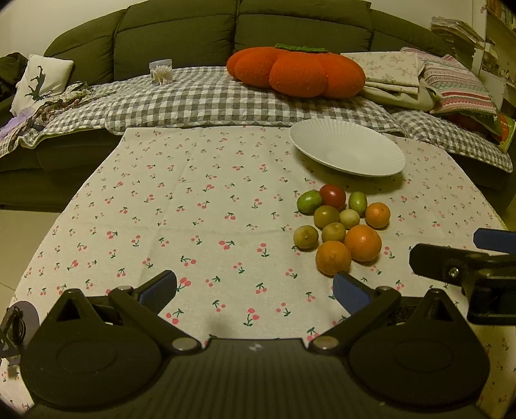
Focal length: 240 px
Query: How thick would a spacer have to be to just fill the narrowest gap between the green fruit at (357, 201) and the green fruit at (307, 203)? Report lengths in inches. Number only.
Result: 1.6
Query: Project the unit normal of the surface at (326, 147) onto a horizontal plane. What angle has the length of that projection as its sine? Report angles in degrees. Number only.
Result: 21
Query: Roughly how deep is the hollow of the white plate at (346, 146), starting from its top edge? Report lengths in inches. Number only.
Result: 1.4
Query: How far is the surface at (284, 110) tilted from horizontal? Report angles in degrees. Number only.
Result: 31
